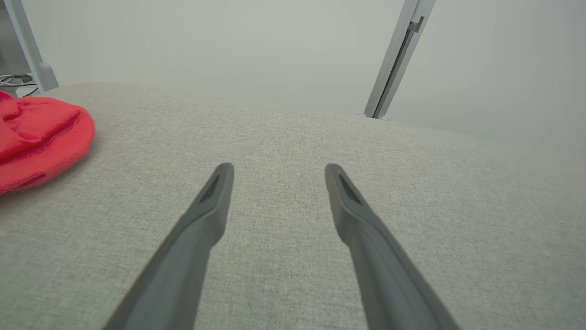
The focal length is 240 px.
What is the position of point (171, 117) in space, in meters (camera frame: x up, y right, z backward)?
(0.062, -0.157, -0.304)

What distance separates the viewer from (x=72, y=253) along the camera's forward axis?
155mm

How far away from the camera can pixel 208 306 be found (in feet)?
0.476

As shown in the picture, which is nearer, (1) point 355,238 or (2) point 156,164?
(1) point 355,238

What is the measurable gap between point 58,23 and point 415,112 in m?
1.034

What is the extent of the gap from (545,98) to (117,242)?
95.4 centimetres

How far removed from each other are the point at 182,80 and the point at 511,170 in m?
0.749

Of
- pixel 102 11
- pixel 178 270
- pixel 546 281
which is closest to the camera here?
pixel 178 270

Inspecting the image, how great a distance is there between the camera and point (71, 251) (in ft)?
0.510

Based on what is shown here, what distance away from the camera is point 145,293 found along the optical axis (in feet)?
0.187

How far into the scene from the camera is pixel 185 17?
22.43 inches

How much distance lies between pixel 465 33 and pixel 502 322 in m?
0.634

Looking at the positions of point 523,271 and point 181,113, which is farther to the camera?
point 181,113

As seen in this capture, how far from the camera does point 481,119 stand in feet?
2.240

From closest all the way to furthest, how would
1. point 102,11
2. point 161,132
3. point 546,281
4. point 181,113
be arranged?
point 546,281 → point 161,132 → point 181,113 → point 102,11

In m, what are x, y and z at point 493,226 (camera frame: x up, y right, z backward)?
(-0.058, 0.189, -0.228)

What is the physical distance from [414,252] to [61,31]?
965 mm

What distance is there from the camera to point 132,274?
5.98 inches

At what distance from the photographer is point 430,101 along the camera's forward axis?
666 millimetres

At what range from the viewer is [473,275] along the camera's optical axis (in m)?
0.186

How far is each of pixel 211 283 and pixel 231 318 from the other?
0.024 m

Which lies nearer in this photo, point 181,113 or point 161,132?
point 161,132

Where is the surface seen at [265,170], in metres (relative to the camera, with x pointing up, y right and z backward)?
(-0.006, -0.028, -0.242)
